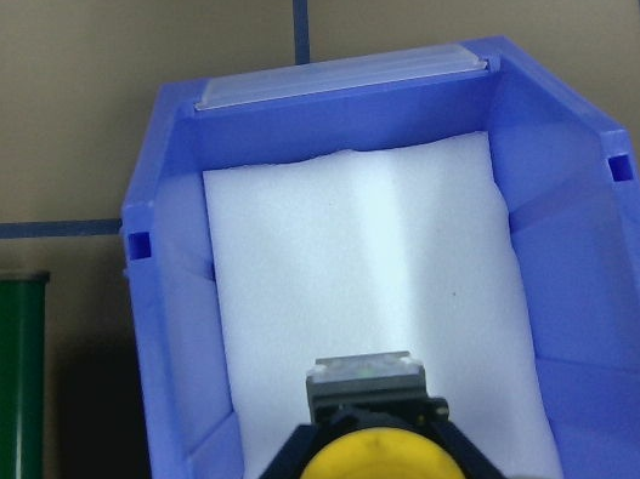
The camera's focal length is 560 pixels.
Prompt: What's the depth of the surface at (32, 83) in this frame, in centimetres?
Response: 36.8

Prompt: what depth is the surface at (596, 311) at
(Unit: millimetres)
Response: 249

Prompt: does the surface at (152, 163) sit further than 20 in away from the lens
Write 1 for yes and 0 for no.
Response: 0

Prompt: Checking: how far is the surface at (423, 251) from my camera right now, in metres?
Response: 0.323

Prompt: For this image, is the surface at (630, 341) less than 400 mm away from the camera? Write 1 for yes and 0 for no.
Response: 1

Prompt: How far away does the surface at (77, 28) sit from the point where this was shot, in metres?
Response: 0.374

